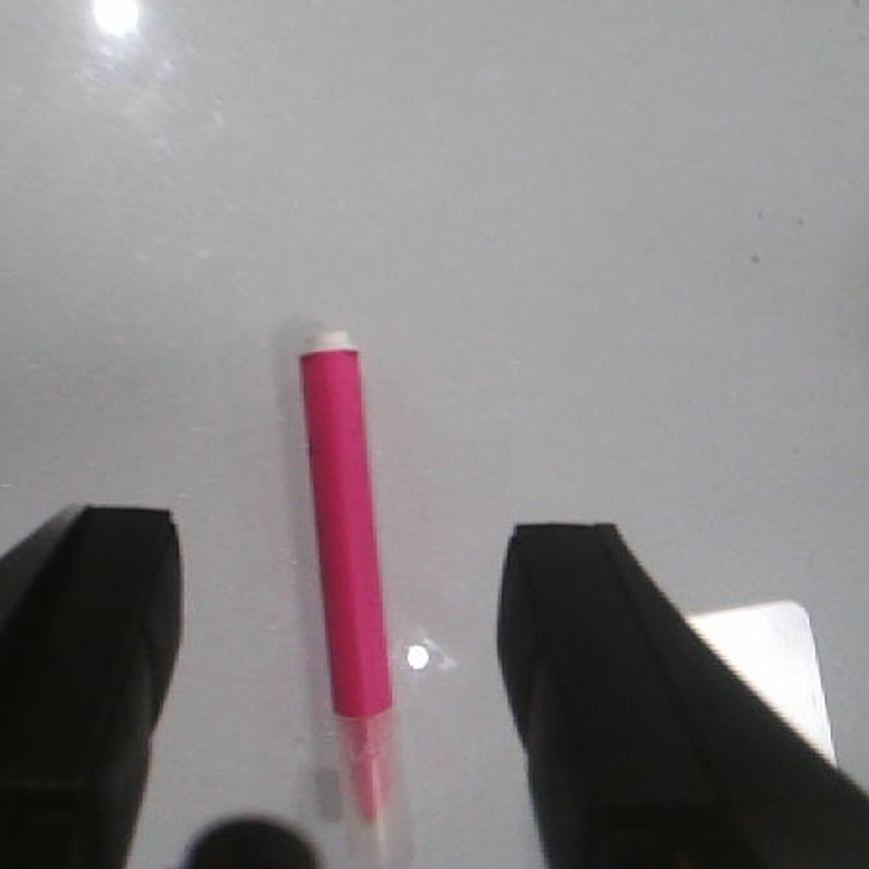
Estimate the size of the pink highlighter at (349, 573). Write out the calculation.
True span ≈ 12.3 cm
Edge pixels: (326, 333), (374, 823)
Span in the image = √((374 - 326)² + (823 - 333)²) = 492 px
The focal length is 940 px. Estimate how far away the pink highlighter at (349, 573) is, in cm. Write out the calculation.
Distance = focal length · true span / span in the image = 940 · 12.3 / 492 = 23.5 cm
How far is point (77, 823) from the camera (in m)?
0.075
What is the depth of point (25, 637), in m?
0.088
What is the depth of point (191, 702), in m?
0.246
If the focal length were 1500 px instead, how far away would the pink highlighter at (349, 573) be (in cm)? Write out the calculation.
Distance = focal length · true span / span in the image = 1500 · 12.3 / 492 = 37.5 cm
